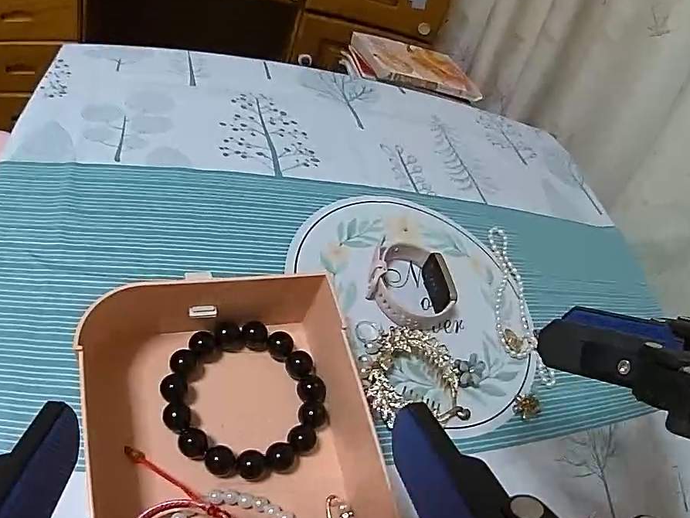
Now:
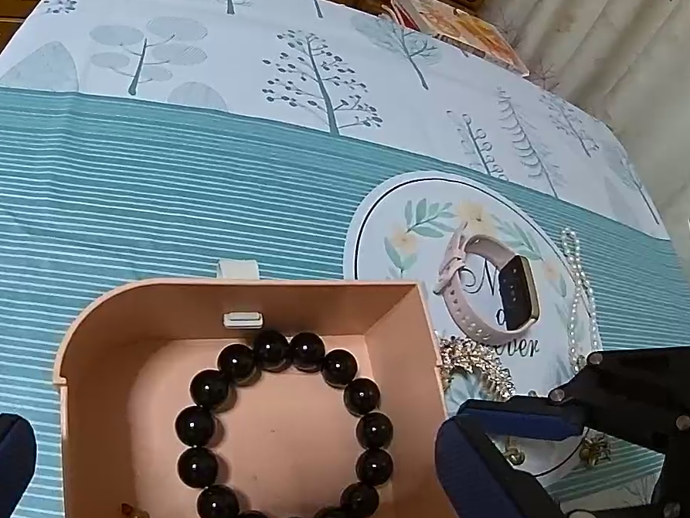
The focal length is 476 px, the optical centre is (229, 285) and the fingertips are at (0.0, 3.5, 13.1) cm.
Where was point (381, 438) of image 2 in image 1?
[316, 393]
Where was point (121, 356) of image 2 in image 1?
[120, 344]
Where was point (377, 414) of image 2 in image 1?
[311, 376]
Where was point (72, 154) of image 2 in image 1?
[75, 210]
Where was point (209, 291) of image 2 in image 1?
[177, 290]
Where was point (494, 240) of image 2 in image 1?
[414, 245]
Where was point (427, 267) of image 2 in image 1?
[356, 271]
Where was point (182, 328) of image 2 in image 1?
[162, 323]
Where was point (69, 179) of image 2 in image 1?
[74, 228]
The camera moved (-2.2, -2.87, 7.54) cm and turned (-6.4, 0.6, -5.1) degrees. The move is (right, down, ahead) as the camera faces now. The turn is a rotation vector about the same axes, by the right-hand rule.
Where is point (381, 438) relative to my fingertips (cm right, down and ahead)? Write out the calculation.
In image 1: (316, 393)
Lens distortion: too large to triangulate
Depth by eye: about 17.9 cm
Right of the camera: about 6.1 cm
Down from the camera: about 6.2 cm
Offset = (right, down, depth) - fingertips = (6.1, 6.2, 17.9) - (0.0, 3.5, 13.1) = (6.1, 2.7, 4.8) cm
Between the fingers? no
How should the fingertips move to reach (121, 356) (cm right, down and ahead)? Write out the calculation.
In image 1: (120, 344)
Lens distortion: small
Without the rotation = (120, 344) rotated by (6.4, -0.6, 5.1) degrees = (113, 281)
Shift in y = 281 - 356 = -75 px
Pixels from centre = 281 - 285 = -4 px
Depth = (focal length * move down - pixels from centre * move ahead) / shift = (476 * (-2.87) - (-4) * 7.54) / (-75) = (-1366.12 - (-30.16)) / (-75) = -1335.96 / (-75) = 17.8 cm
Right of the camera: about -4.2 cm
Down from the camera: about 2.8 cm
Offset = (right, down, depth) - fingertips = (-4.2, 2.8, 17.8) - (0.0, 3.5, 13.1) = (-4.2, -0.7, 4.7) cm
Between the fingers? no
